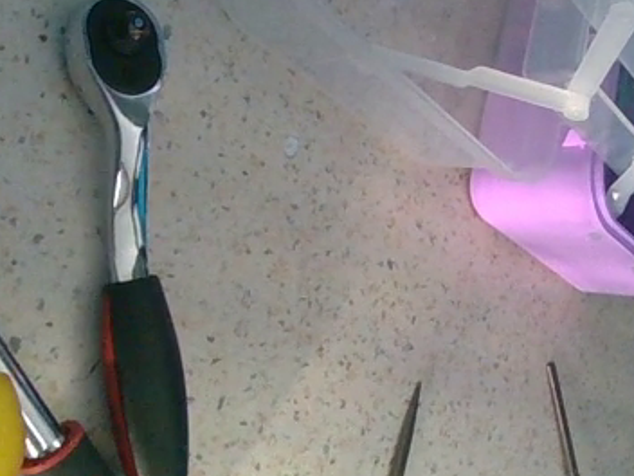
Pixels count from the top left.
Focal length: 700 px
> Dragging the black handle at (139,341) to the left in the image: away from the centre or toward the centre? Answer in JSON.
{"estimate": "away from the centre"}
> Does dragging the ratchet at (116,44) leftward take it away from the middle of the image? Answer in JSON.
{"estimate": "yes"}
> If a gradient fades the image to black at its bottom edge, which of the ratchet at (116,44) or the black handle at (139,341) would be dimmed more? Answer in JSON.
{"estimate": "the black handle"}
> If the gripper must move away from the ratchet at (116,44), should it shift right or left in this view? Answer in JSON.
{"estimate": "right"}
